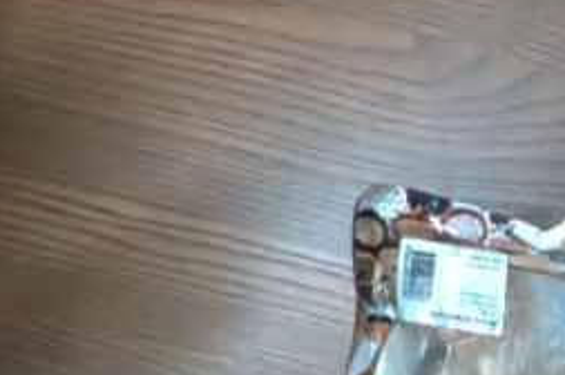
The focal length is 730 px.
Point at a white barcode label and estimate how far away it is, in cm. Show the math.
Pixel: (449, 273)
Edges: (397, 278), (503, 295)
Size in pixels = sqrt((503 - 397)^2 + (295 - 278)^2) = 107 px
Actual size: about 4.8 cm
Depth = focal length * actual size / size in pixels = 730 * 4.8 / 107 = 32.7 cm
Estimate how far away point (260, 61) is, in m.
0.38
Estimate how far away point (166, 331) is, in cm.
37.0
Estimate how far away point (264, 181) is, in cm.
37.7
